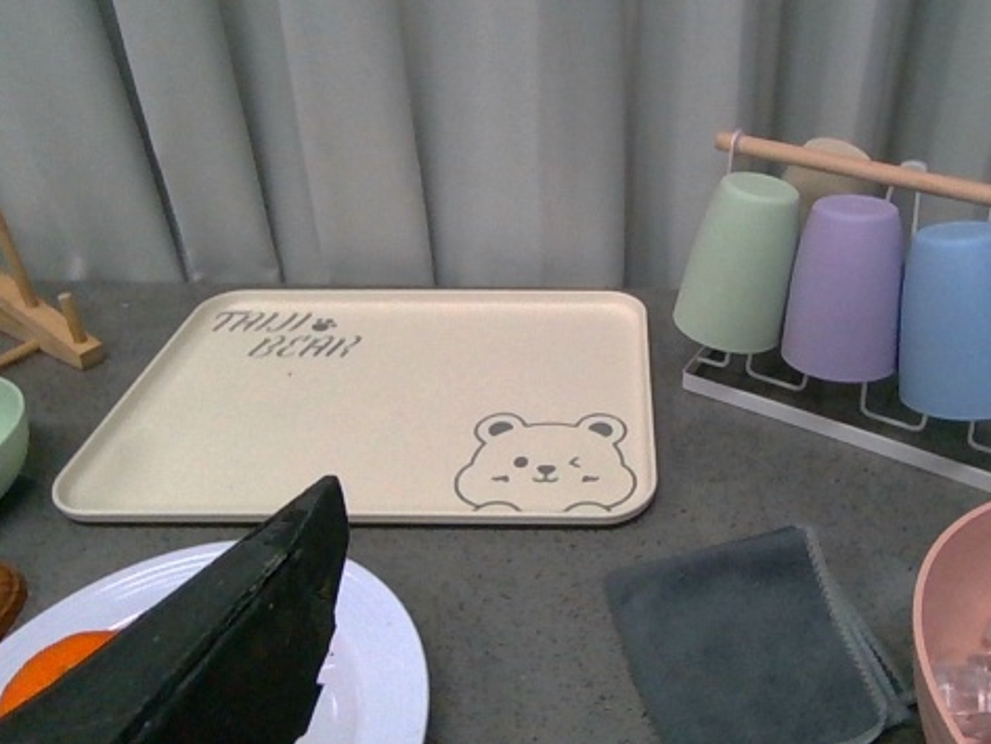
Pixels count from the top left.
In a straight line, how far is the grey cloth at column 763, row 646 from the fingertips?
Approx. 36.3 cm
